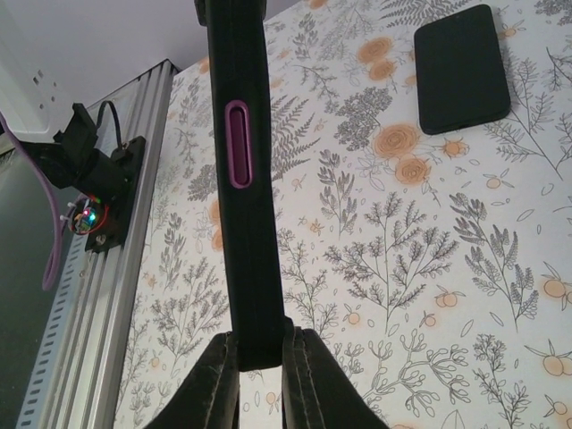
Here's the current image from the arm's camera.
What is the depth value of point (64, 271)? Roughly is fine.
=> 52 cm
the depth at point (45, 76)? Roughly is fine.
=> 39 cm
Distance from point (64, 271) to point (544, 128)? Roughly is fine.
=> 57 cm
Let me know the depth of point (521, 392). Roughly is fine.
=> 23 cm
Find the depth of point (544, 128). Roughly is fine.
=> 31 cm
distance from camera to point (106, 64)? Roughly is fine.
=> 73 cm
